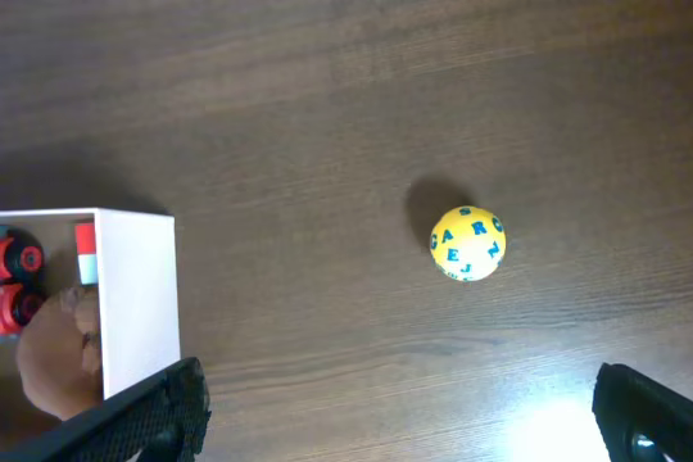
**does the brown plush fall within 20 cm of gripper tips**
No

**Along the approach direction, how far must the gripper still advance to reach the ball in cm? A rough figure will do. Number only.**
24

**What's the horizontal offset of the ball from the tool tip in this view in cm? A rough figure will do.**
5 right

